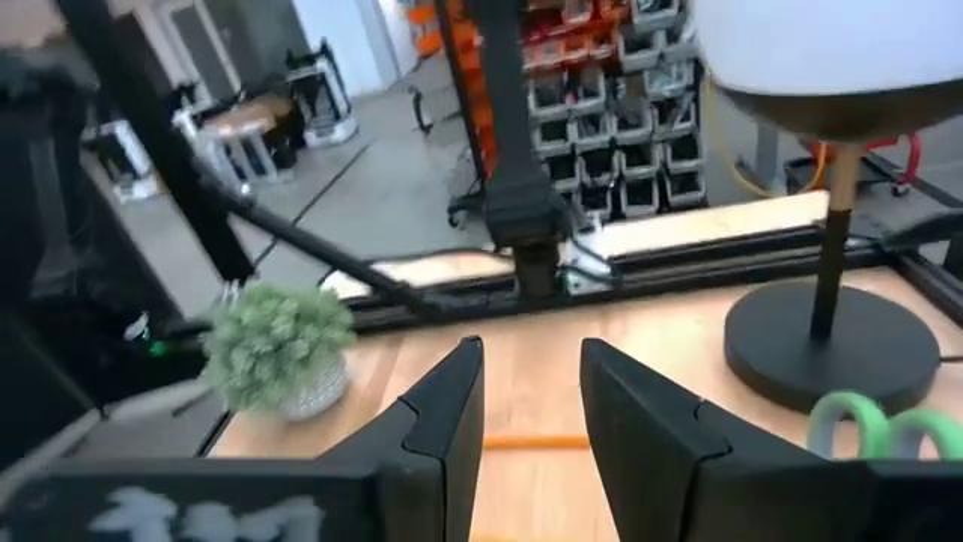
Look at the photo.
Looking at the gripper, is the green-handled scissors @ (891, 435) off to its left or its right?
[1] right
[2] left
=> [1]
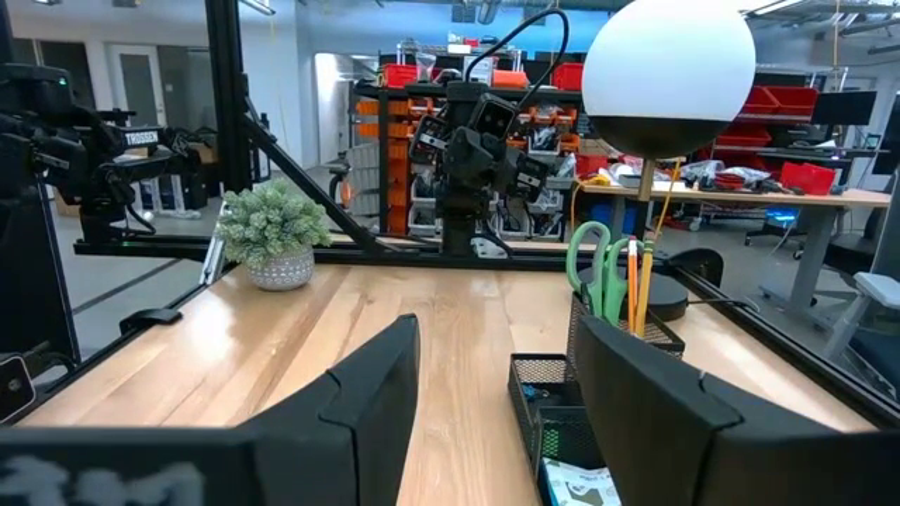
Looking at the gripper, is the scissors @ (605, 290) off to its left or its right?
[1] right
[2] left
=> [1]
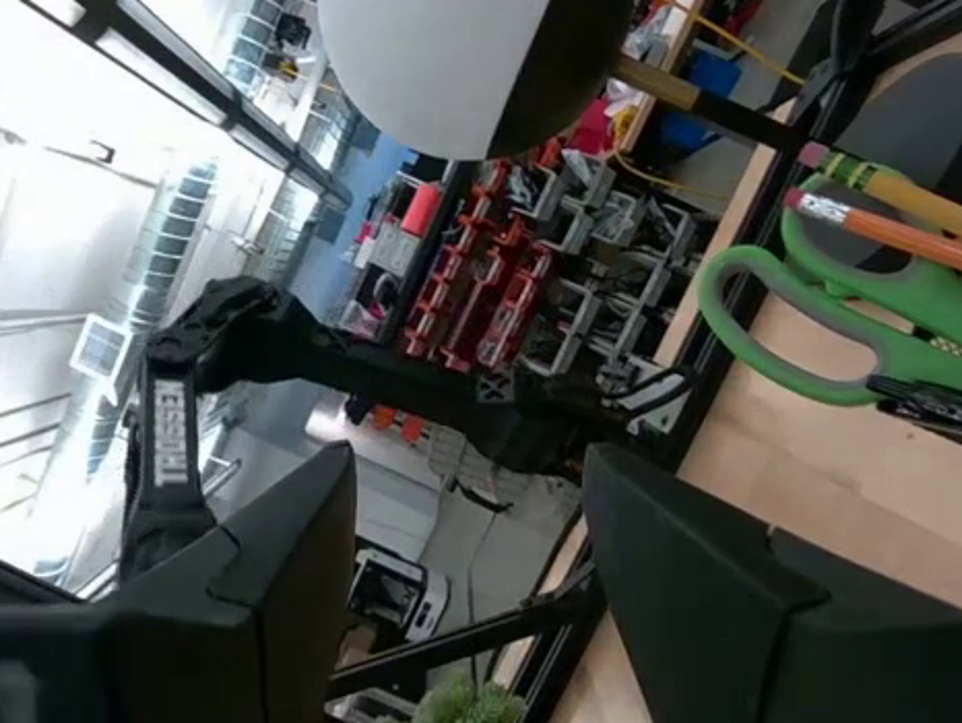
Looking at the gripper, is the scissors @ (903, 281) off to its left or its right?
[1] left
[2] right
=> [2]
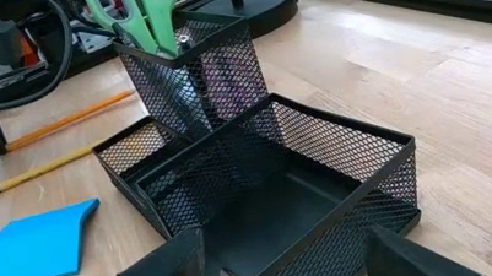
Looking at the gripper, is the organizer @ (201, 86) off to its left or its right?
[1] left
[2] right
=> [1]
